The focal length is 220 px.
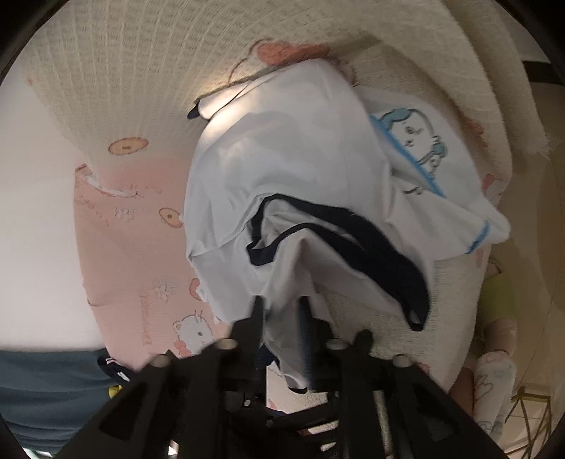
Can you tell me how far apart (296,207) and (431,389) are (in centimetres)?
14.1

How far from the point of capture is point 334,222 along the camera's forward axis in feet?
0.462

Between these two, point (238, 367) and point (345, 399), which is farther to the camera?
point (238, 367)

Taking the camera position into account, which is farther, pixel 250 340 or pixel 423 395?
pixel 250 340

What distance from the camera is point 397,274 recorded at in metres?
0.123

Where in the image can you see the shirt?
(283, 184)

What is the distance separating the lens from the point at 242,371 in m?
0.070

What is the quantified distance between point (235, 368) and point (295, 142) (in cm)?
14.8

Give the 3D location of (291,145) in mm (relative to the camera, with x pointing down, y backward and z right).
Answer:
(-70, -153, 8)

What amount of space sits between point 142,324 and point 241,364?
0.653 meters

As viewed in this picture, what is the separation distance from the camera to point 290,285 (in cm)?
12.6

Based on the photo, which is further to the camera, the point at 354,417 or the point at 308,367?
the point at 308,367

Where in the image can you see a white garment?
(431, 170)

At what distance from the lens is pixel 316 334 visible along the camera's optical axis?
0.088 metres

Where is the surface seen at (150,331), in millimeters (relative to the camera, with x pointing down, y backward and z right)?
(282, -540, -401)

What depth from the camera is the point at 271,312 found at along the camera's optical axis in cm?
12.2

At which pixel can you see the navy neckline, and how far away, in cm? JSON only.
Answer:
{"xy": [353, 230], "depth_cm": 13.4}

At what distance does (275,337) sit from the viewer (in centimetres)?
12.1

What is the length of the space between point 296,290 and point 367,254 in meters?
0.050

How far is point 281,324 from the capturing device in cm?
12.3
